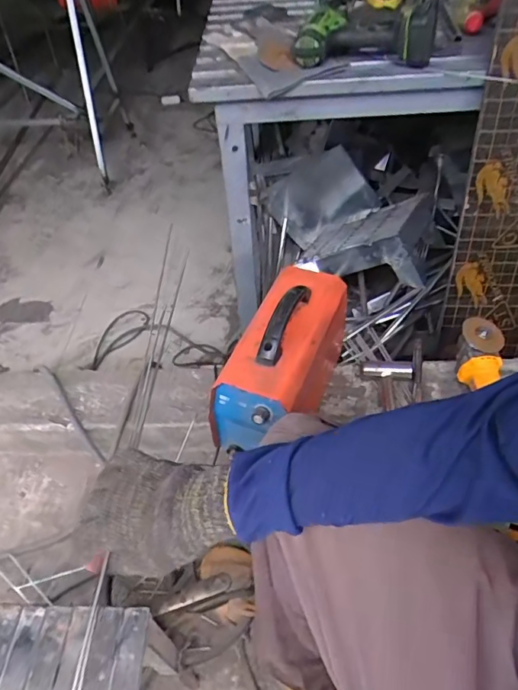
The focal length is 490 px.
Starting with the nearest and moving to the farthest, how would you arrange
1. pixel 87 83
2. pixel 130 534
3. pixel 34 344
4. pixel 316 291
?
pixel 130 534
pixel 316 291
pixel 34 344
pixel 87 83

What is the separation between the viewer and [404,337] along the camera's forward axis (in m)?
1.323

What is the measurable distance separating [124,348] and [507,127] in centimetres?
123.0

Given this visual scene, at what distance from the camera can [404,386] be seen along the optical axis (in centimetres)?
99.6

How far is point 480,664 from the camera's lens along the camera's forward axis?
39.7cm

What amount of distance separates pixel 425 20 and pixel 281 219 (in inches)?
36.53

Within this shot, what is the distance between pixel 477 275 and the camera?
101.9 cm

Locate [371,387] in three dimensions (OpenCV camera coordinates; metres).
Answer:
(0.228, 0.086, 1.004)

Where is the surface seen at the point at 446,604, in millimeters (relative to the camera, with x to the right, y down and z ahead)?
(156, 216, 417)

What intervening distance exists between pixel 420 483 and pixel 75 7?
7.840ft

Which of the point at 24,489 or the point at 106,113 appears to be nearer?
the point at 24,489

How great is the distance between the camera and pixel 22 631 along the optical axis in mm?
474

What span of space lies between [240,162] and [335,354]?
0.439 metres

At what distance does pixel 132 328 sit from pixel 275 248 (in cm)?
55.7

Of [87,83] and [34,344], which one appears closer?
[34,344]

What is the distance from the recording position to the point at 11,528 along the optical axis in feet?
3.134

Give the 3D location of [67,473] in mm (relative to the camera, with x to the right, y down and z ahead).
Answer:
(-396, 267, 1026)

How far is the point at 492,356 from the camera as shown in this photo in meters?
0.935

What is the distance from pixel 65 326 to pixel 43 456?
715 millimetres

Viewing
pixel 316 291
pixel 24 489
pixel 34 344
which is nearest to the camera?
pixel 316 291

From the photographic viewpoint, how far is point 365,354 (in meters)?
1.138

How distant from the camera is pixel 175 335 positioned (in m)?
1.631

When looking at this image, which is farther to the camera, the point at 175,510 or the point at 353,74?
the point at 353,74
